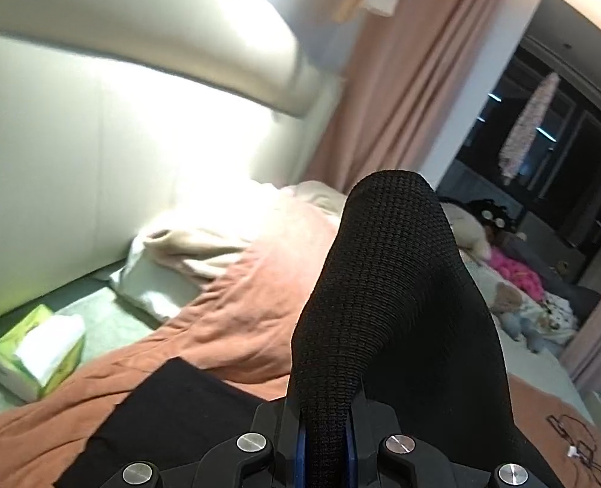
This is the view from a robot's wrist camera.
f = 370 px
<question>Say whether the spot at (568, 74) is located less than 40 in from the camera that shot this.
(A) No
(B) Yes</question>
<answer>A</answer>
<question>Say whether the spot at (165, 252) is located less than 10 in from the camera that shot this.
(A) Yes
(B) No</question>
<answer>B</answer>
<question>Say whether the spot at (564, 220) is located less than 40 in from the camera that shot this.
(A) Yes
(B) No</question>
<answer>B</answer>
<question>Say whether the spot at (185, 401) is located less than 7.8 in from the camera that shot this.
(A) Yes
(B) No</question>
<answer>B</answer>
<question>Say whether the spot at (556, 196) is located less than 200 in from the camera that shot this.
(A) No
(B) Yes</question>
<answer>B</answer>
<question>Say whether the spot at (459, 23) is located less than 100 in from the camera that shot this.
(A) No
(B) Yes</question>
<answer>B</answer>
